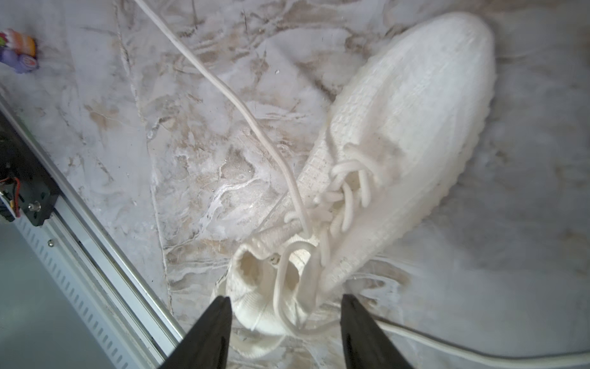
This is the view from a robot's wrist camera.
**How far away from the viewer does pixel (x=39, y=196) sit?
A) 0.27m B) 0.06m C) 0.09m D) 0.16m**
A

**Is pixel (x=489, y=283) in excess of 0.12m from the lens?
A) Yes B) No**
A

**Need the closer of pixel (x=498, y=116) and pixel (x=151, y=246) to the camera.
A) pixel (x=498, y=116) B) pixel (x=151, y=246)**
A

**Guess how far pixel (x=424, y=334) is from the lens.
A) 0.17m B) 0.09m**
A

